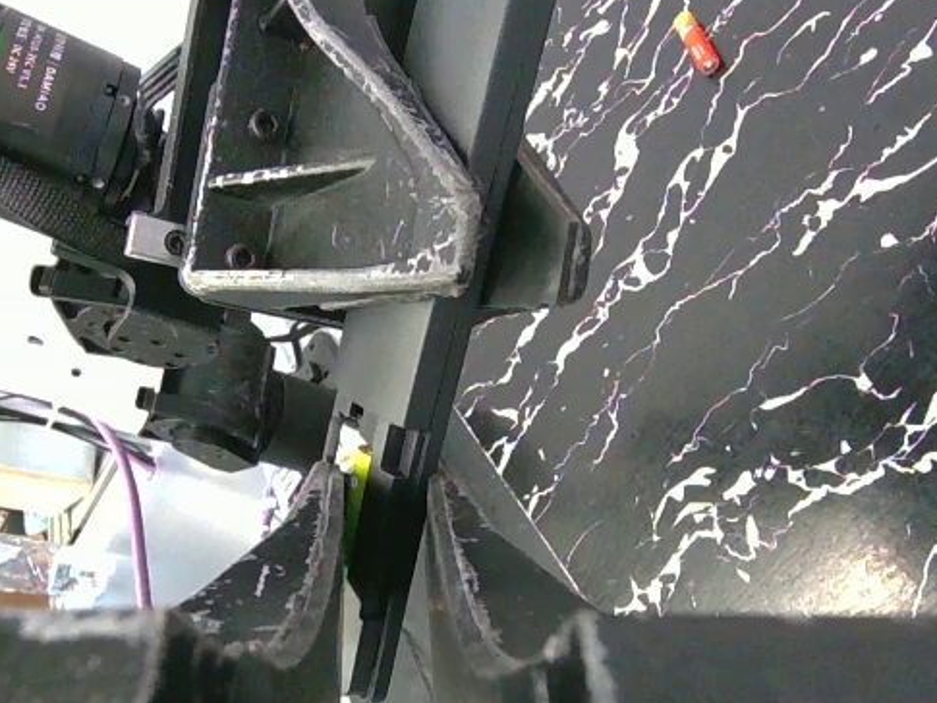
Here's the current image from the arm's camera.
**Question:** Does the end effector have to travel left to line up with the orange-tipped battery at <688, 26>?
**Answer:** No.

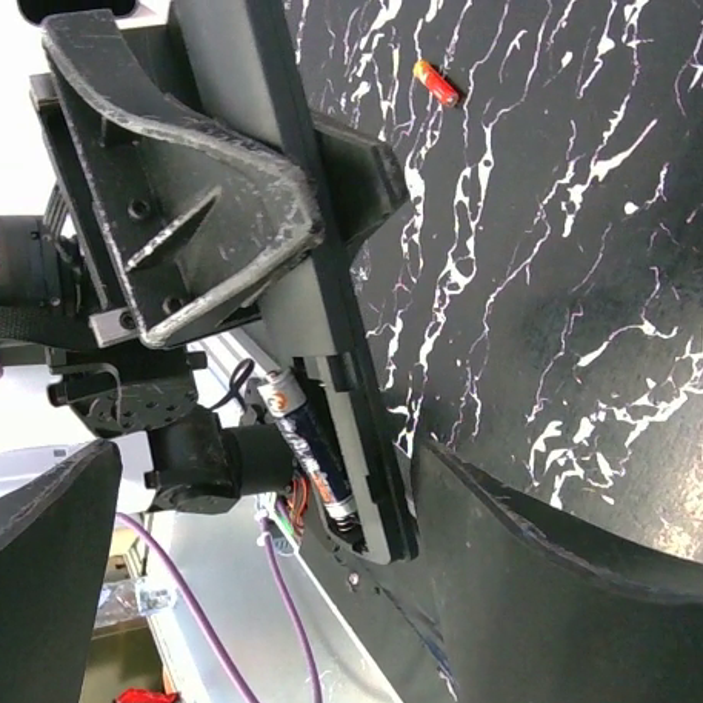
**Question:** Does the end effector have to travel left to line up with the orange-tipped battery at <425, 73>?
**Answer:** No.

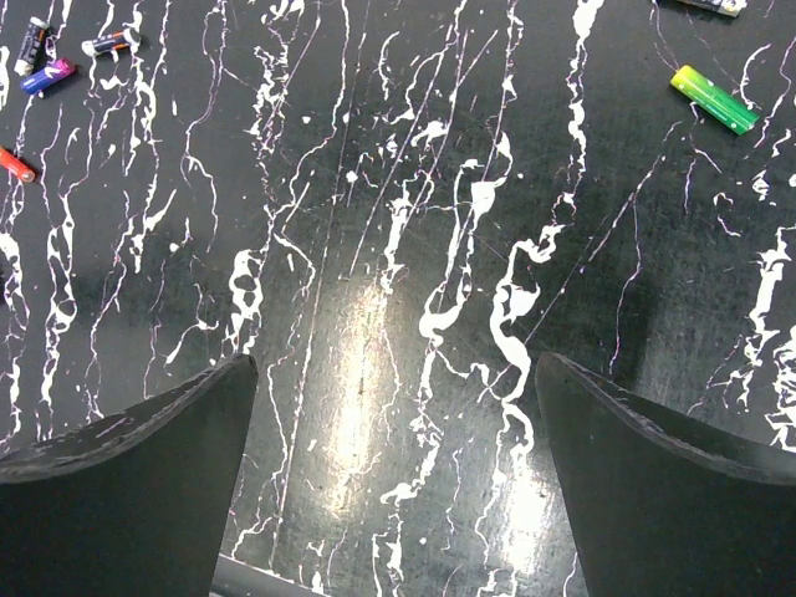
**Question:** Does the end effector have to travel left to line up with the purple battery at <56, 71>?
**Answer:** Yes.

